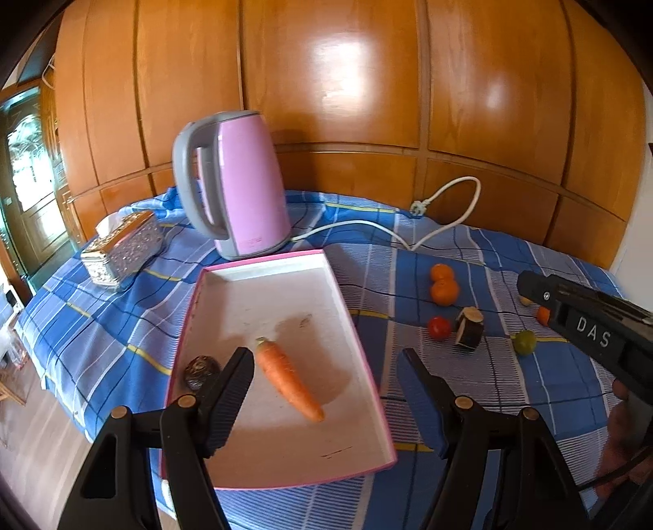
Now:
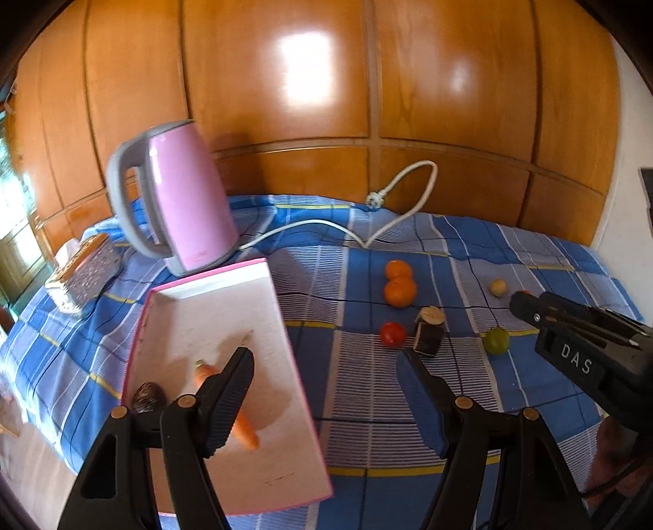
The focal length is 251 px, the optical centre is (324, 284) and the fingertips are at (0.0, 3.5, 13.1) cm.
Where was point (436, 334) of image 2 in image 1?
[478, 330]
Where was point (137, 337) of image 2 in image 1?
[189, 312]
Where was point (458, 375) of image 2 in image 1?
[492, 369]
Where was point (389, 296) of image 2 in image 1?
[435, 295]
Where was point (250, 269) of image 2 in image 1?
[307, 258]
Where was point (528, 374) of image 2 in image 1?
[550, 373]
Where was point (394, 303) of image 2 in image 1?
[439, 302]
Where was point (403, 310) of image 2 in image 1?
[445, 308]
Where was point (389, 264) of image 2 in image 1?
[435, 267]
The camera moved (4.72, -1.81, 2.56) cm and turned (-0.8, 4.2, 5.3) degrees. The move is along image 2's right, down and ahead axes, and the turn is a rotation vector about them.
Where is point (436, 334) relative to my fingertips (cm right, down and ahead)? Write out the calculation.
Match in image 1: (478, 330)
Lens distortion: noticeable, but triangulation still works here
Corrected for the turn = (478, 330) rotated by (0.8, -4.2, -5.3) degrees = (457, 312)
Shift in y = 312 - 334 = -22 px
Pixels from centre = 312 - 284 = 28 px
Depth = (focal length · move down - pixels from centre · move ahead) / shift = (251 · (-1.81) - 28 · 2.56) / (-22) = (-454.31 - 71.68) / (-22) = -525.99 / (-22) = 23.9 cm
Right of the camera ≈ 11.7 cm
Down from the camera ≈ 5.2 cm
Offset = (right, down, depth) - fingertips = (11.7, 5.2, 23.9) - (0.0, 3.5, 13.1) = (11.7, 1.7, 10.8) cm
Would closing now pinch that exact spot? no
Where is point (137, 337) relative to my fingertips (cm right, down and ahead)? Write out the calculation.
Match in image 1: (189, 312)
Lens distortion: too large to triangulate
Depth ≈ 24.3 cm
Right of the camera ≈ -23.2 cm
Down from the camera ≈ 6.6 cm
Offset = (right, down, depth) - fingertips = (-23.2, 6.6, 24.3) - (0.0, 3.5, 13.1) = (-23.2, 3.1, 11.2) cm
Would closing now pinch that exact spot? no
